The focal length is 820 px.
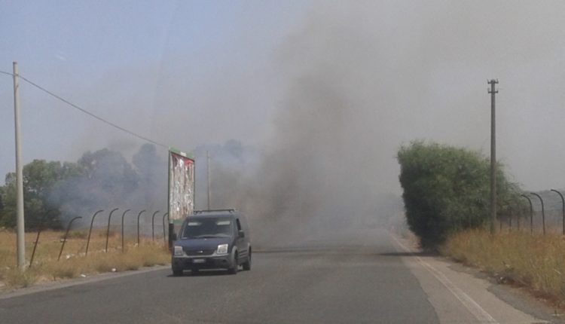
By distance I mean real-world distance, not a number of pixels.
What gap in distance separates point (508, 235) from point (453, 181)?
15.1 metres

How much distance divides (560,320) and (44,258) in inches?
861

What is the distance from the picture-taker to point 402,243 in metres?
67.6

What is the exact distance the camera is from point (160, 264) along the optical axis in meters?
38.3

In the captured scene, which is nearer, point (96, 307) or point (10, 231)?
point (96, 307)

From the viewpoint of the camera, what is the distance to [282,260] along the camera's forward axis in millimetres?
38250

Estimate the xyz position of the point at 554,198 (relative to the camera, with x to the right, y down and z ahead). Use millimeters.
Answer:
(15091, 2025, 45281)

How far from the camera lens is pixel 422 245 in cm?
5091

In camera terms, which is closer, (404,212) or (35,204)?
(404,212)

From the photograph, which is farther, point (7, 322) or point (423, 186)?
point (423, 186)

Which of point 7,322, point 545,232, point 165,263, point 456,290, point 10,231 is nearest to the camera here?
point 7,322

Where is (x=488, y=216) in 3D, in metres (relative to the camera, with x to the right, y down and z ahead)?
(11.72, 3.11, 46.50)

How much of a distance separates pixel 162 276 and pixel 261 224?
37.6 m

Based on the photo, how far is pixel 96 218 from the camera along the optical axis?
74250mm

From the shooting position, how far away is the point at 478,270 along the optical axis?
30.2 m

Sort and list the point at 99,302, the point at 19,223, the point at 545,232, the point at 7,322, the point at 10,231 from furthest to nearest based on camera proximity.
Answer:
the point at 10,231 > the point at 545,232 > the point at 19,223 > the point at 99,302 > the point at 7,322

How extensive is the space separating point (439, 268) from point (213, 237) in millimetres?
9560

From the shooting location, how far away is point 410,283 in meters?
22.5

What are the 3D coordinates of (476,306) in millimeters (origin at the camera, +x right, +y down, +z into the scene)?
(3973, 2954, 16734)

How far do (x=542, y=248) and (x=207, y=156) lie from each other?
122ft

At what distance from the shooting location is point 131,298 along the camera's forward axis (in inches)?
720

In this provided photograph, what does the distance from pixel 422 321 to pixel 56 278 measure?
642 inches

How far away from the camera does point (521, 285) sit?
2222cm
